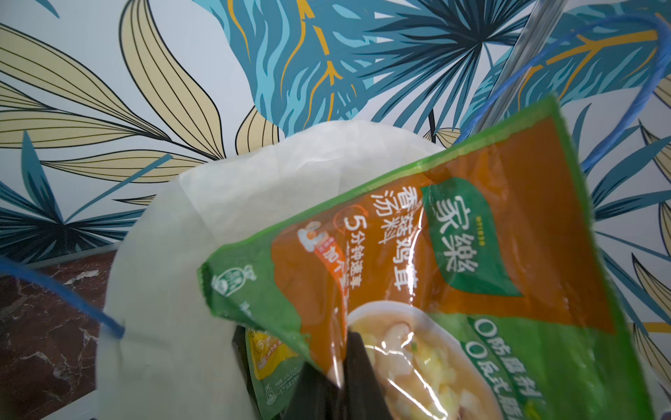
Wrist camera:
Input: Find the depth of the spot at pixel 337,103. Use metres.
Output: 0.430m or so.
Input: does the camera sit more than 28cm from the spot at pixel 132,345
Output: no
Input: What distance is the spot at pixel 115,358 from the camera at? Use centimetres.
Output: Estimated at 11.2cm.
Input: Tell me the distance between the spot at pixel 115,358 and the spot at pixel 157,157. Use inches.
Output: Roughly 14.1in in a straight line.
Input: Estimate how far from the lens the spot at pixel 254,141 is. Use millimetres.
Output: Estimated at 424mm.
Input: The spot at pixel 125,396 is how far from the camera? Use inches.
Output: The spot at pixel 125,396 sits about 4.3in away.
